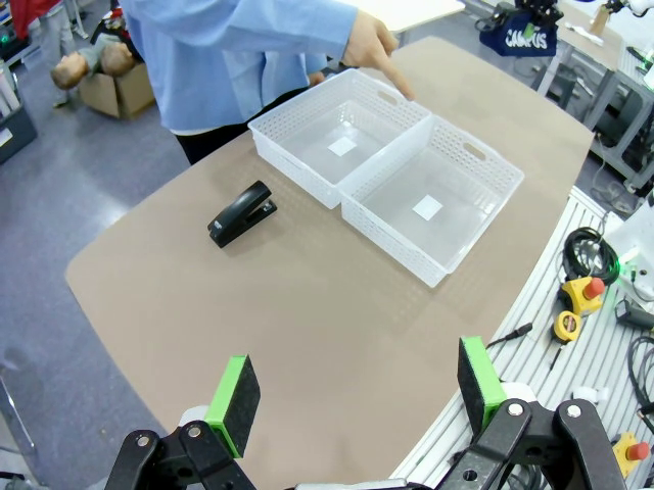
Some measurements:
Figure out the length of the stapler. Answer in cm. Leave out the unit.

11.7

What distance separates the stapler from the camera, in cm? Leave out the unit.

56.1

